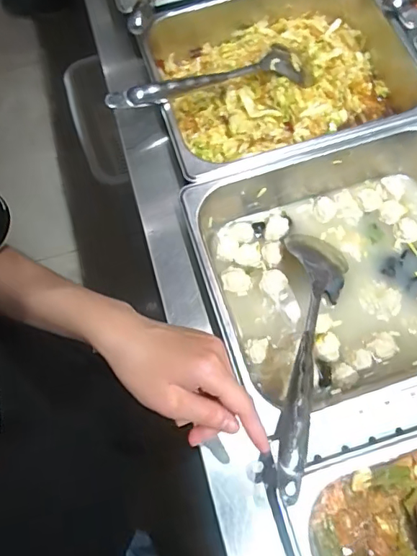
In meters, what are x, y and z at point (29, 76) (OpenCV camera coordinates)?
(-0.655, -0.740, 1.705)

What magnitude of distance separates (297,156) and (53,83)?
137.7 centimetres

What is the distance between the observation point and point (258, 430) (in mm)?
367

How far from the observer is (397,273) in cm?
57.3

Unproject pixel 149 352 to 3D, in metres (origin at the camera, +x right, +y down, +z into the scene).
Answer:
(-0.040, 0.048, 0.345)

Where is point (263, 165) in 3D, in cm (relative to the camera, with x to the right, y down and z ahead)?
(6.2, -12.7, 52.9)

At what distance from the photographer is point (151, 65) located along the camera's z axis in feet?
2.061

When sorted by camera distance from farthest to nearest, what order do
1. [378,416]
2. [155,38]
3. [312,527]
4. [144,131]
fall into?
[155,38], [144,131], [378,416], [312,527]

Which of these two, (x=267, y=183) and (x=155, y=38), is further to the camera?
(x=155, y=38)

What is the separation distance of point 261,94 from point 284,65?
47mm

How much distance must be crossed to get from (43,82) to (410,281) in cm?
154.1

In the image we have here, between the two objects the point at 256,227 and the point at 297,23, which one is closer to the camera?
the point at 256,227

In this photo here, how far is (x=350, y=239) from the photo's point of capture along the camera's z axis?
58.5 centimetres

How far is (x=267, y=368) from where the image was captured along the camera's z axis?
1.760 ft

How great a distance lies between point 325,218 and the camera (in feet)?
1.945

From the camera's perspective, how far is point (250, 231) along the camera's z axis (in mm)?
587

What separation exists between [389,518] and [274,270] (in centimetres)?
26.1

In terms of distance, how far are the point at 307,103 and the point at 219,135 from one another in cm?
12.2

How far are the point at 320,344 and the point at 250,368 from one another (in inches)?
3.13

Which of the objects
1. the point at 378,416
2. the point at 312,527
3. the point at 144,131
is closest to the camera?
the point at 312,527

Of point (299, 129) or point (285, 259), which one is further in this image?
point (299, 129)

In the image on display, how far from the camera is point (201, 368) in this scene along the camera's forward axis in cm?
33.7

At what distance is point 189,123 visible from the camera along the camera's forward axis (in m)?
0.636
